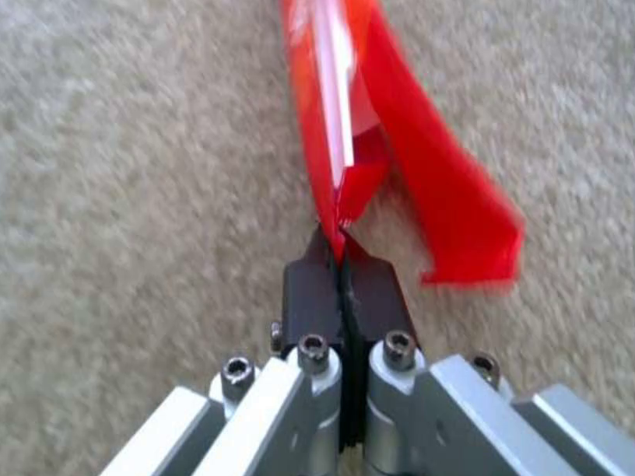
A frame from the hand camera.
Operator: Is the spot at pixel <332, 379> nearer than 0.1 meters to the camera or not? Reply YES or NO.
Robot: YES.
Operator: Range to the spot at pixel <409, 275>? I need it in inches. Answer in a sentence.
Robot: The distance between the lens and the spot at pixel <409, 275> is 5.0 inches.
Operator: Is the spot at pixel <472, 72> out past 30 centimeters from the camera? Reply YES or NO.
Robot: NO.
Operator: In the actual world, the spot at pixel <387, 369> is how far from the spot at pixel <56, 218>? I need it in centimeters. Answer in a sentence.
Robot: In the real scene, the spot at pixel <387, 369> and the spot at pixel <56, 218> are separated by 10.9 centimeters, point to point.
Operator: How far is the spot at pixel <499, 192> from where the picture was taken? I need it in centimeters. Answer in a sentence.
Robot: The z-distance from the camera to the spot at pixel <499, 192> is 14.6 centimeters.
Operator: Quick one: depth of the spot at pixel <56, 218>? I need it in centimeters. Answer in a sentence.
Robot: The distance between the lens and the spot at pixel <56, 218> is 11.7 centimeters.
